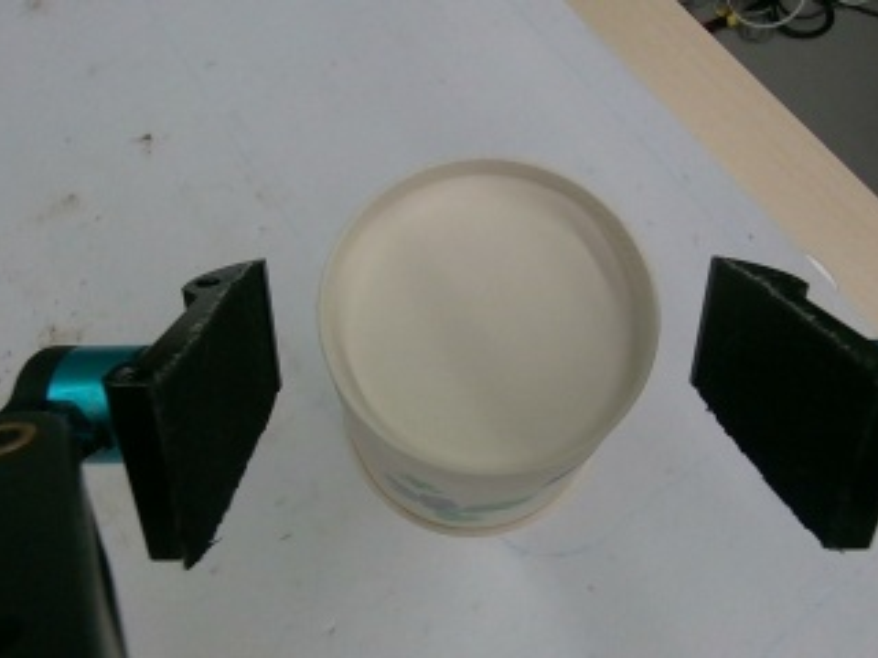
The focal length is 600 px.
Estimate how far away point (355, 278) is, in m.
0.098
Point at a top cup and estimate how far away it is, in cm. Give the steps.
Position in the image: (489, 335)
Edge pixels: (346, 231), (602, 438)
Span in pixels = sqrt((602 - 346)^2 + (438 - 231)^2) = 329 px
Actual span ≈ 5.2 cm
Depth = focal length * actual span / span in pixels = 600 * 5.2 / 329 = 9.5 cm
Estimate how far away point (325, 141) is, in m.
0.320
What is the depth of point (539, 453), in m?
0.090
